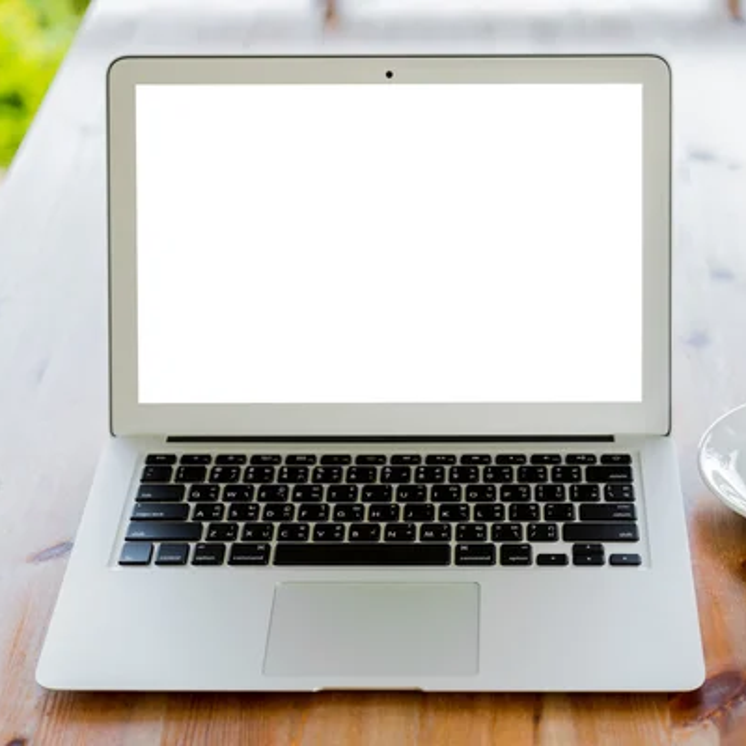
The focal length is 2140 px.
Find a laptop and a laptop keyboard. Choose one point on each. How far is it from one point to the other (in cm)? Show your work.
Laptop: at (385, 381), depth ≈ 118.9 cm
Laptop keyboard: at (385, 510), depth ≈ 113.8 cm
Offset in the image plane ≈ 6.8 cm
Depth offset = 118.9 - 113.8 = 5.1 cm
Straight-line distance = √(offset in the image plane² + depth offset²) = √(6.8² + 5.1²) = 8.5 cm
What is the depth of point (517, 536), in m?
1.119
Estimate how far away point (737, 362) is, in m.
1.295
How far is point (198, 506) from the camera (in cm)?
114.0
